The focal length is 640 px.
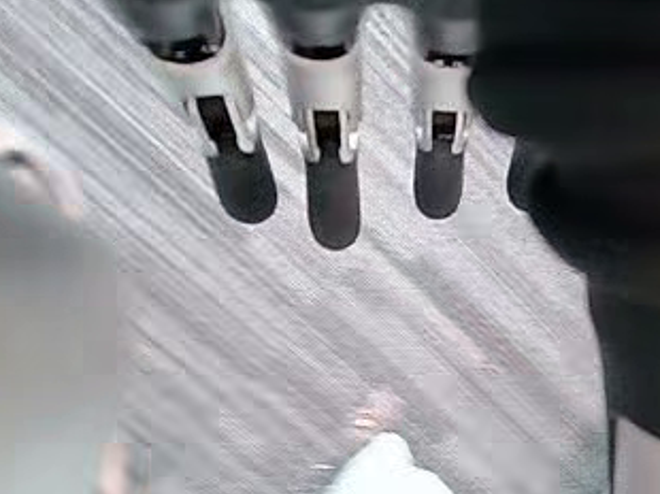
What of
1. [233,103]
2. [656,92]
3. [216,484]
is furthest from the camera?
[216,484]

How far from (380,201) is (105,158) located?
0.252 m

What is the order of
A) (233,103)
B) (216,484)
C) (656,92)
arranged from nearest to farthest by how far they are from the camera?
1. (656,92)
2. (233,103)
3. (216,484)

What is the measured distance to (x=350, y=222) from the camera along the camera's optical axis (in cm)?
18.9

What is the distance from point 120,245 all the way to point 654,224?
1.890 ft

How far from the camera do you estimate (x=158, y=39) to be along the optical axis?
0.417 ft

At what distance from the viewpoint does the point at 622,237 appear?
0.193 feet

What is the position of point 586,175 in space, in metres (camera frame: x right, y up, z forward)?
(0.024, 0.007, 0.060)

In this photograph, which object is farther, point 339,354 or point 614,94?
point 339,354

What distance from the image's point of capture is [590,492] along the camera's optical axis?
67.6 centimetres

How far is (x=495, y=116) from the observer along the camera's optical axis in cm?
6.5

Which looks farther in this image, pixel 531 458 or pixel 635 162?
pixel 531 458

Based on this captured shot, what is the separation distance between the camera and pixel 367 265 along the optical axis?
666mm

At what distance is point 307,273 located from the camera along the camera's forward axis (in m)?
0.643

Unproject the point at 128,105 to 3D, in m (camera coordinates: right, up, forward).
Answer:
(-0.169, 0.118, 0.632)

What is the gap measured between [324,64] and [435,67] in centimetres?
2.3

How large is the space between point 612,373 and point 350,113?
108 mm

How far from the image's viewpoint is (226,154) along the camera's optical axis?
16.1cm

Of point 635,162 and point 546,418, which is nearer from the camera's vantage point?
point 635,162

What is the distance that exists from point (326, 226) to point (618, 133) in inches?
5.41

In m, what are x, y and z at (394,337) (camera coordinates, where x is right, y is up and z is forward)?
(0.066, -0.091, 0.653)

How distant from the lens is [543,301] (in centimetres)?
72.4
